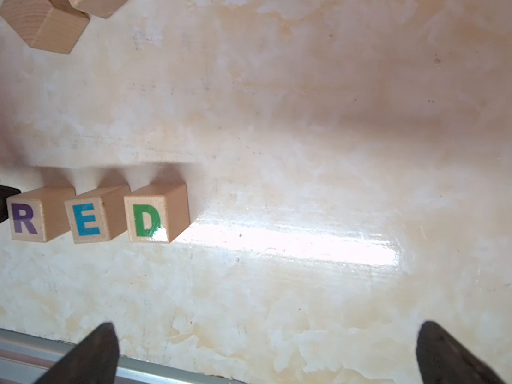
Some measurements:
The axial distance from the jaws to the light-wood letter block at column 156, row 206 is 10 centimeters.
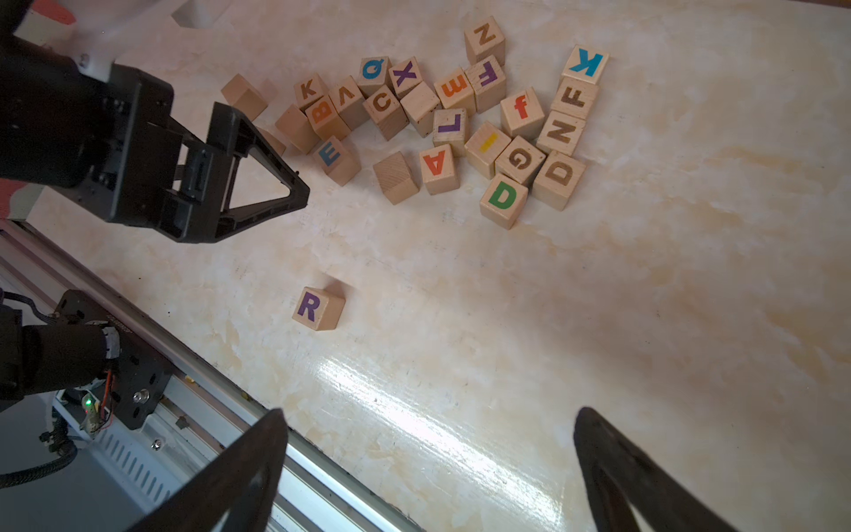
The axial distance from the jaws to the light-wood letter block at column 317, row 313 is 15 centimeters.
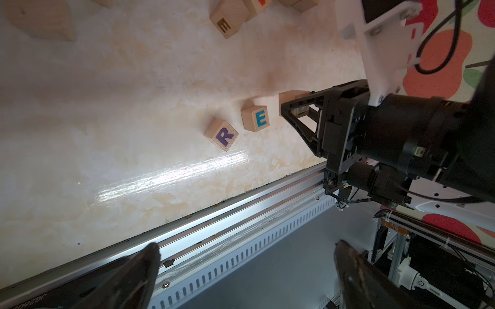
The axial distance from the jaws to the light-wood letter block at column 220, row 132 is 15 centimeters.
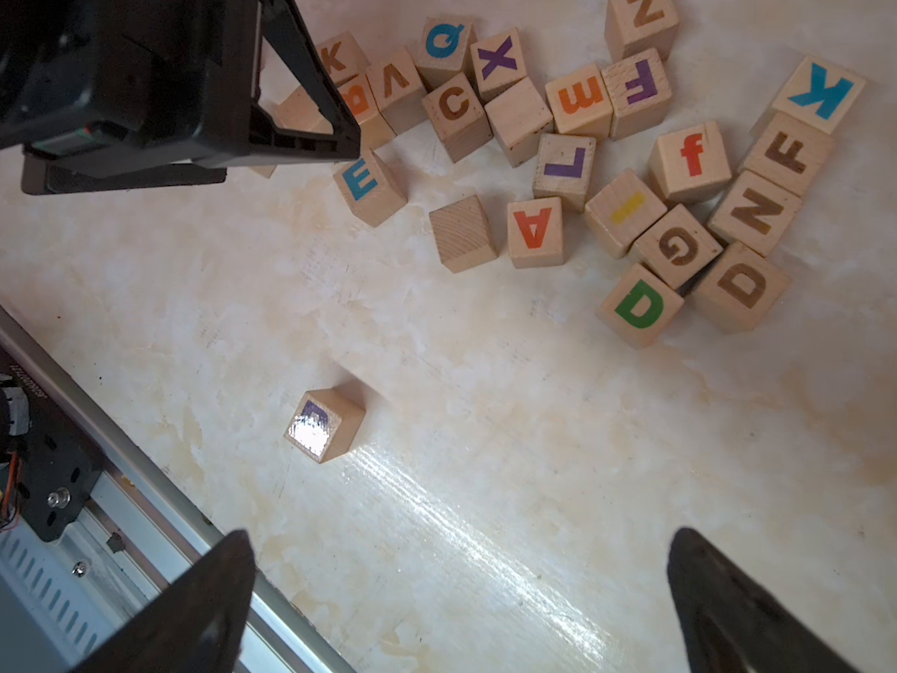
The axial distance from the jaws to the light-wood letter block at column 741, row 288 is 13 centimeters.
